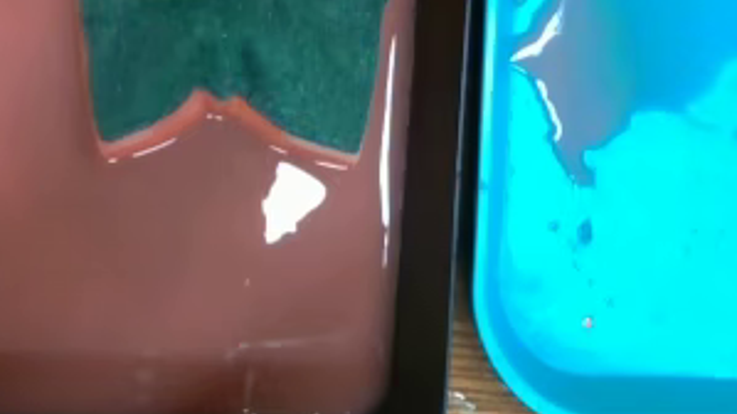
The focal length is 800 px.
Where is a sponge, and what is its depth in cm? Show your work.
Pixel: (230, 50)
Endpoints: (84, 56), (377, 66)
Size in the image = √((377 - 84)² + (66 - 56)²) = 293 px
Physical size ≈ 8.1 cm
Depth = focal length · physical size / size in the image = 800 · 8.1 / 293 = 22.1 cm
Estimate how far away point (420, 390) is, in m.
0.235
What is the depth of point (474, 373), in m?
0.264
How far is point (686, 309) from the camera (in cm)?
27.2
